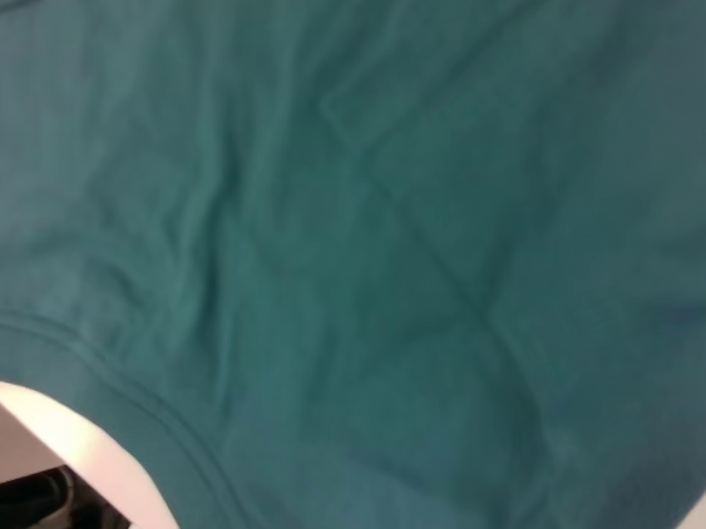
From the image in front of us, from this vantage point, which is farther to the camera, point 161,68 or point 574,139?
point 161,68

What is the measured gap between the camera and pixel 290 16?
244 millimetres

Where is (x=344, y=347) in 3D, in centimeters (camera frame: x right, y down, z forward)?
(-0.3, 2.6, 23.3)

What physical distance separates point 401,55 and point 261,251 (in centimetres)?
7.6

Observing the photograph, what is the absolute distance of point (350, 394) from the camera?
23.2 centimetres

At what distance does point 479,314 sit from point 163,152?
0.408 ft

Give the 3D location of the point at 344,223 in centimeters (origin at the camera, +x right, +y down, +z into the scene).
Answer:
(-0.3, -1.3, 23.7)

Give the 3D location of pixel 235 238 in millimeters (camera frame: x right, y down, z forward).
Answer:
(-39, -9, 251)

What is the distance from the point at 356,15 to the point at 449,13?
2.9 cm

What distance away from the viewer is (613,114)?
8.08 inches

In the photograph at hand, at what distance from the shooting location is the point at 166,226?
262mm

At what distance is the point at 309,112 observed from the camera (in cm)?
24.1

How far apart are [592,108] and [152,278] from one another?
15.2cm

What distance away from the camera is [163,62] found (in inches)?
10.48

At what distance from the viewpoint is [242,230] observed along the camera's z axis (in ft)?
0.82

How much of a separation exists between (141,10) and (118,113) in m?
0.04

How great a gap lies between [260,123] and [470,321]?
9.4 cm

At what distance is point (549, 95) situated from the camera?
21.0cm

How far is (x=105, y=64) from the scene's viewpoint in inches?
10.83
